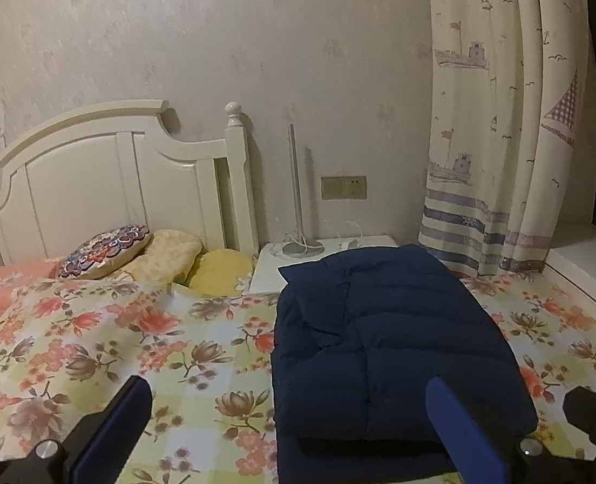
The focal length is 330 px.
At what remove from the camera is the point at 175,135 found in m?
1.218

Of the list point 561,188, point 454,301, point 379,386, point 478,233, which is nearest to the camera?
point 379,386

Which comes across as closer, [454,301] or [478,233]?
[454,301]

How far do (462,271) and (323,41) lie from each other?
96.7cm

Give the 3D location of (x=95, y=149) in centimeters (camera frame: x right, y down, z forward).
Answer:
(-83.3, -41.6, 117.1)

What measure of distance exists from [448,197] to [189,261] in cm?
90.5

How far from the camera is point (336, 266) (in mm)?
411

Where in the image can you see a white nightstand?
[271, 272]

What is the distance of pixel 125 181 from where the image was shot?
122.7 cm

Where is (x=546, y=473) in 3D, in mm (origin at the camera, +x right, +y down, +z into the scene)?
(61, 52, 48)

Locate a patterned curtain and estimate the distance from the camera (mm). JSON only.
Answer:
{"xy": [501, 108], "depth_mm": 699}

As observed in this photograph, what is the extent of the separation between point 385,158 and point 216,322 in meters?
0.991

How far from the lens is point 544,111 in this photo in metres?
0.461

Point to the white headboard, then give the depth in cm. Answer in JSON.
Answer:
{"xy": [118, 183], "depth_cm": 123.0}

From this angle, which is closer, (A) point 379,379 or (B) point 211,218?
(A) point 379,379

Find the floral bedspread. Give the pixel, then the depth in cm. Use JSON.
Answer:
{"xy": [194, 415], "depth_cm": 33.6}

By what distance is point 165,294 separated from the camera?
617 millimetres

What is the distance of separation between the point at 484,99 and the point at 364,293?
845mm

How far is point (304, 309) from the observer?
0.351m

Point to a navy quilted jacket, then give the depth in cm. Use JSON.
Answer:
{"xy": [388, 356], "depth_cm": 25.6}

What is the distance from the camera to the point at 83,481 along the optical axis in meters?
0.054

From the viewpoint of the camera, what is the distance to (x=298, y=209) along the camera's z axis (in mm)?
1306
